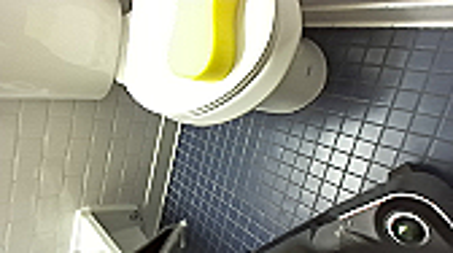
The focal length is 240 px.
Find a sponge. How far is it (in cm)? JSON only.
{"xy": [203, 36], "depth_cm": 39.5}
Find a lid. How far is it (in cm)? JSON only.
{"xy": [155, 41], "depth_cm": 59.2}
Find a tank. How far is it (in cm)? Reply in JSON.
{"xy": [55, 47], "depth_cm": 62.6}
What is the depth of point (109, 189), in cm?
106.5
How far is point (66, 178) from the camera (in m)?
0.918
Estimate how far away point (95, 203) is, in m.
1.037
